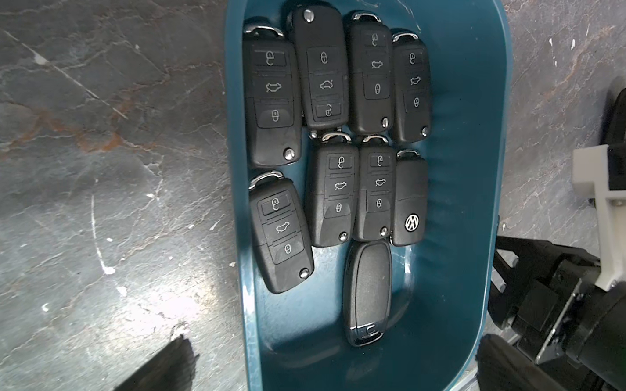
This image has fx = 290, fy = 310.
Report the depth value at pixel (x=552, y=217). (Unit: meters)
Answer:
0.348 m
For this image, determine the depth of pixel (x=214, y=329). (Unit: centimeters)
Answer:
19.0 cm
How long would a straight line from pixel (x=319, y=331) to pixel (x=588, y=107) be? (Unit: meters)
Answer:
0.411 m
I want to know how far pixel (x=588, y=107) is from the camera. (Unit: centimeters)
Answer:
34.2 cm
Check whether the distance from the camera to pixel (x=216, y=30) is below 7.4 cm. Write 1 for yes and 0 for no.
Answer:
0
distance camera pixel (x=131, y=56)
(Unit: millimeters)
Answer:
147 mm
